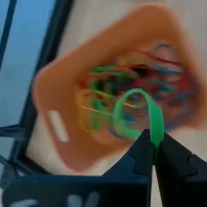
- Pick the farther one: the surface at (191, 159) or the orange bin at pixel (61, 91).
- the orange bin at pixel (61, 91)
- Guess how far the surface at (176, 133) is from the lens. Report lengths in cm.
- 25.5 cm
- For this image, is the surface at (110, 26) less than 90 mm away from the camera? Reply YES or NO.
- NO
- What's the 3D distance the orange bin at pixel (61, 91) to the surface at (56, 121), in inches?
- 1.8 in
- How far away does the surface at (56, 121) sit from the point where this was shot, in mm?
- 279 mm
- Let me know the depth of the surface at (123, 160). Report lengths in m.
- 0.068 m
